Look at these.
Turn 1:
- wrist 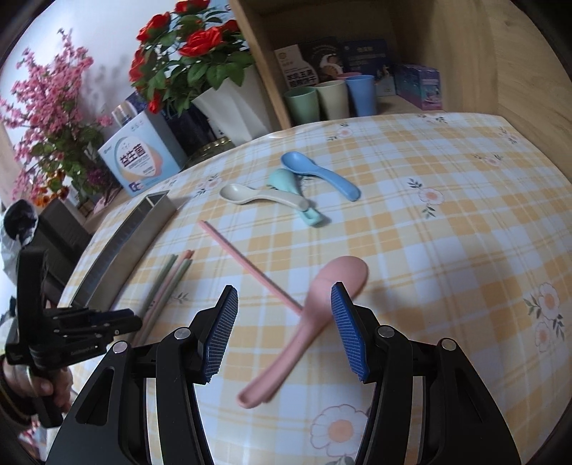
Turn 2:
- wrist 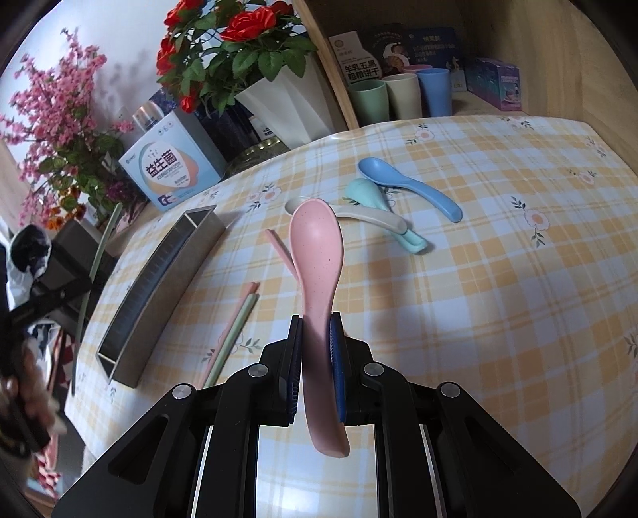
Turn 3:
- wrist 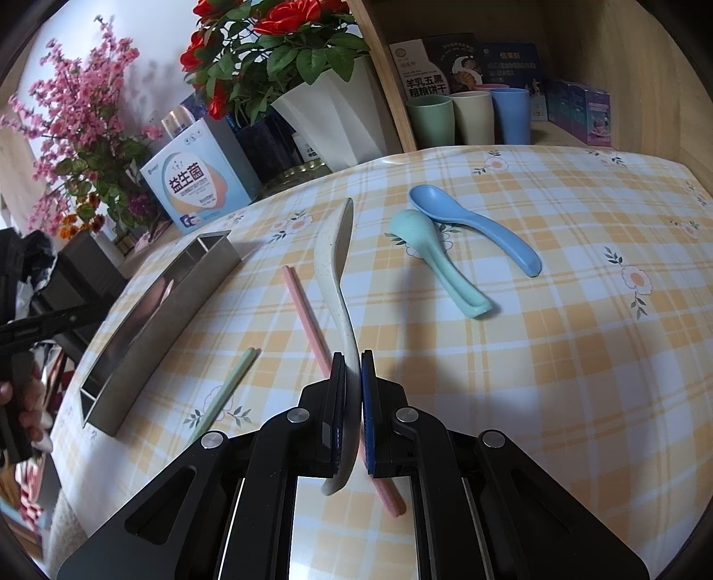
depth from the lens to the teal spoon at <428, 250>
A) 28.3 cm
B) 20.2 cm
B
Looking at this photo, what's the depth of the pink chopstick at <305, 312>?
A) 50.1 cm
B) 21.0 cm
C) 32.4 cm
B
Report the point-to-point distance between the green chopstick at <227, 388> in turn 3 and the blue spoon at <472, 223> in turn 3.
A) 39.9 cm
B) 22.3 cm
B
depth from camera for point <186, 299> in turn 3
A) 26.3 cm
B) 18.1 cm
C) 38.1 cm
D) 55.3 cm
A
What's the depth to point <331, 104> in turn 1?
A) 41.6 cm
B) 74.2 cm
A
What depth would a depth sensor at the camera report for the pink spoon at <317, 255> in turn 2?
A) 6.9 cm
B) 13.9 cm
B
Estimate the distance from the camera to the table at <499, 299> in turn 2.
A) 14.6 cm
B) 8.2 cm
A
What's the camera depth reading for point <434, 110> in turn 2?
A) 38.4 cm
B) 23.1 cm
A
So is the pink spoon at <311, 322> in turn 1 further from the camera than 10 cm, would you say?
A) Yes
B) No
A
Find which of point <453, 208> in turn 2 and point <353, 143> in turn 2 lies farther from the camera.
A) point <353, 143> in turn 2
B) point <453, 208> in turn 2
A
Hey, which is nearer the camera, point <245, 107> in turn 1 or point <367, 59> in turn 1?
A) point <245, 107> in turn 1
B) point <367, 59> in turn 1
A
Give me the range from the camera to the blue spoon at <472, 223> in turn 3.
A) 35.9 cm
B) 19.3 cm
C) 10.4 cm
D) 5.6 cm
B
